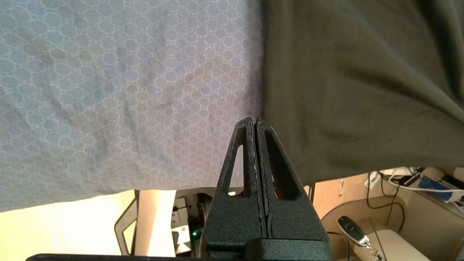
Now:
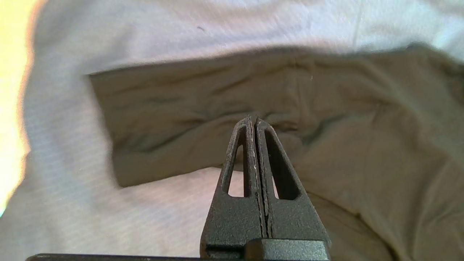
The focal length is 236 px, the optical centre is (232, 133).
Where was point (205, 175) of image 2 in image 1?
out of view
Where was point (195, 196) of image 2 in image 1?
out of view
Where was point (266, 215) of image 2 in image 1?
on the gripper
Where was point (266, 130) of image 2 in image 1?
on the gripper
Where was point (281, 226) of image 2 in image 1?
on the gripper
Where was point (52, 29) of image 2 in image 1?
out of view
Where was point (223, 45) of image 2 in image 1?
out of view
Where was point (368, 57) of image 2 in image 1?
out of view
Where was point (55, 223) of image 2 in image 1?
out of view
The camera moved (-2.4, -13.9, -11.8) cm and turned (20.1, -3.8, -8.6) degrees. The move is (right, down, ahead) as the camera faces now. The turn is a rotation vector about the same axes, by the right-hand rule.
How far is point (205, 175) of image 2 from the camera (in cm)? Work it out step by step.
Same point in image 1: out of view, so can't triangulate
Depth ≈ 27.3 cm
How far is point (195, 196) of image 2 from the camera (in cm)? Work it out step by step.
Same point in image 1: out of view, so can't triangulate
Depth ≈ 27.0 cm
